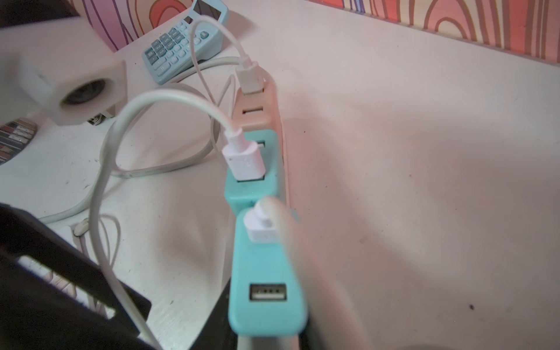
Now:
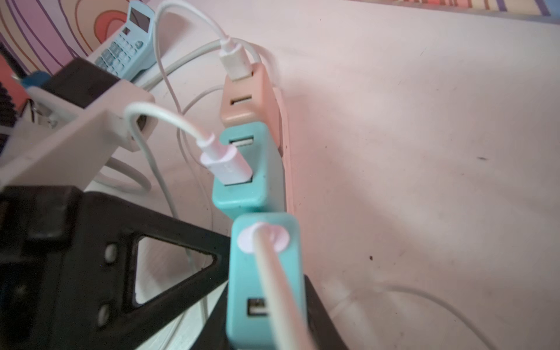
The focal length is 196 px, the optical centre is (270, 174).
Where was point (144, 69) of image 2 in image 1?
[204, 60]
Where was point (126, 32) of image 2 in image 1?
[189, 21]
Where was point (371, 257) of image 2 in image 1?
[473, 307]
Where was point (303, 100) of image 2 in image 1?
[381, 122]
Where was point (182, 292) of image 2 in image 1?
moved
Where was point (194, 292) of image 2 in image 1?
moved
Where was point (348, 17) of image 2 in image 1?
[428, 49]
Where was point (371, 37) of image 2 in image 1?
[455, 73]
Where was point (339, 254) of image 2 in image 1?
[433, 295]
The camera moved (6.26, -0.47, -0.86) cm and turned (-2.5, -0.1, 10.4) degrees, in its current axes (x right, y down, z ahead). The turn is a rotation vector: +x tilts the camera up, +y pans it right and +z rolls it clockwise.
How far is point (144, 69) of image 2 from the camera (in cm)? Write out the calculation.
Match in image 1: (204, 60)
Lens distortion: small, but non-square pixels can throw off triangulation
Depth by eye ≈ 31.3 cm
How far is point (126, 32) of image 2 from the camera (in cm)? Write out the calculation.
Match in image 1: (189, 21)
Lens distortion: small, but non-square pixels can throw off triangulation
Depth by eye ≈ 33.3 cm
